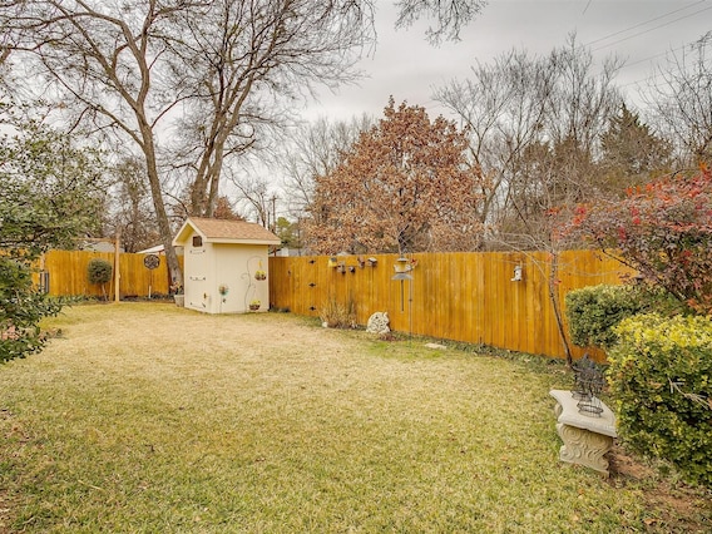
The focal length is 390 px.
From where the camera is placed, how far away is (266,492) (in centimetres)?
242

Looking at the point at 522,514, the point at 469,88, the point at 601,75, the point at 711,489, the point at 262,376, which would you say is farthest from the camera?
the point at 469,88

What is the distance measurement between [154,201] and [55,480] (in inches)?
506

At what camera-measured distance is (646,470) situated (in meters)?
2.76

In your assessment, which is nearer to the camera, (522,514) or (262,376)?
(522,514)

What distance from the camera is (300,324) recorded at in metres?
9.27

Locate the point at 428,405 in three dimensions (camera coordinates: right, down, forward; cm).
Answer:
(72, 137, 390)

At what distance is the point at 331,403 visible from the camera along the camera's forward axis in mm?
3967

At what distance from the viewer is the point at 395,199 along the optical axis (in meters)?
12.7

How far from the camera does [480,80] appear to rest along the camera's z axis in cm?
1326

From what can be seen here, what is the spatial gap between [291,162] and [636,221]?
17.4 m

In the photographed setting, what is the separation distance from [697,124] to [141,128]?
594 inches

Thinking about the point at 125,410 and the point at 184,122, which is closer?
the point at 125,410

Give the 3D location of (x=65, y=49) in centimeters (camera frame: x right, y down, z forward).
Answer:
(-712, -534, 968)

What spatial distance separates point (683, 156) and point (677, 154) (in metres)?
0.38

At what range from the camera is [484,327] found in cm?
657

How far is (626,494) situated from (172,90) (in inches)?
604

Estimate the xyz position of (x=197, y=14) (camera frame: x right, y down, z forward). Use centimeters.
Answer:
(-219, -349, 544)

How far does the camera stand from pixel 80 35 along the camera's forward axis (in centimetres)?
1072

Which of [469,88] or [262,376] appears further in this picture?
[469,88]

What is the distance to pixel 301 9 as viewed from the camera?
3830mm

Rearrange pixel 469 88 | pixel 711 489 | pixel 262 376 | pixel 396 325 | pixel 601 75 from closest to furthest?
pixel 711 489
pixel 262 376
pixel 396 325
pixel 601 75
pixel 469 88

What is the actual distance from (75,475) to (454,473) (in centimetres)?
250
